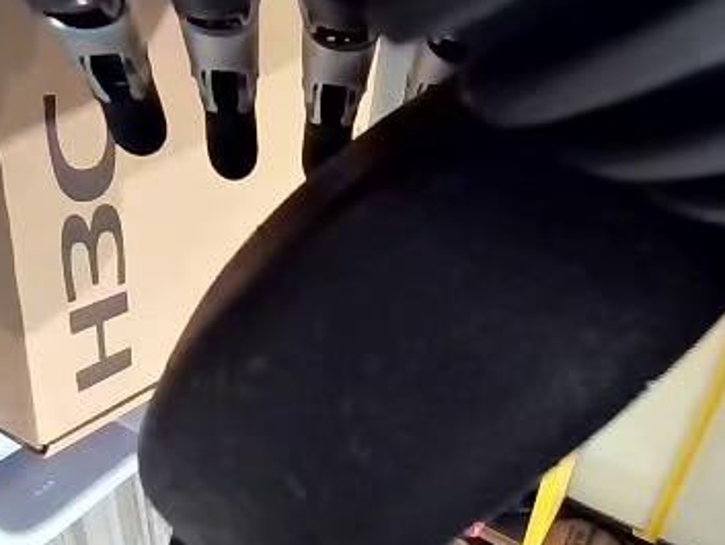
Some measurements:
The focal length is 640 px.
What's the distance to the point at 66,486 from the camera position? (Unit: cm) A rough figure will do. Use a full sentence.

The estimated depth of the point at 66,486 from the camera is 40 centimeters.

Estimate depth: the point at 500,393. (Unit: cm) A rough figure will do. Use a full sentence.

The distance between the lens and the point at 500,393 is 10 centimeters.

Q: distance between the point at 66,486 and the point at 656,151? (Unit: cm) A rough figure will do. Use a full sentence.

The estimated distance from the point at 656,151 to the point at 66,486 is 43 centimeters.

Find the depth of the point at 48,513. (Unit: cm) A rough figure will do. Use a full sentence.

The point at 48,513 has a depth from the camera of 38 centimeters.

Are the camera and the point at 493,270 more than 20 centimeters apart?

no

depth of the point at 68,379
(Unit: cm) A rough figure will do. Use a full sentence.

In camera coordinates, the point at 68,379 has a depth of 31 centimeters.

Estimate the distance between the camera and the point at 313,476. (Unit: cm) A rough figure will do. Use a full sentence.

The depth of the point at 313,476 is 11 centimeters.

